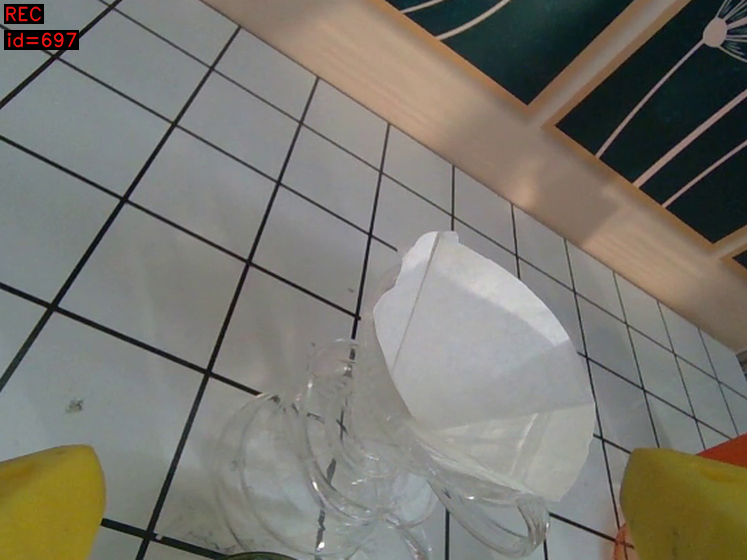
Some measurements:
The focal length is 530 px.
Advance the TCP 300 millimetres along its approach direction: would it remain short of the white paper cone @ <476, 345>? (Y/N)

N

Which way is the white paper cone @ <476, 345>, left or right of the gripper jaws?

right

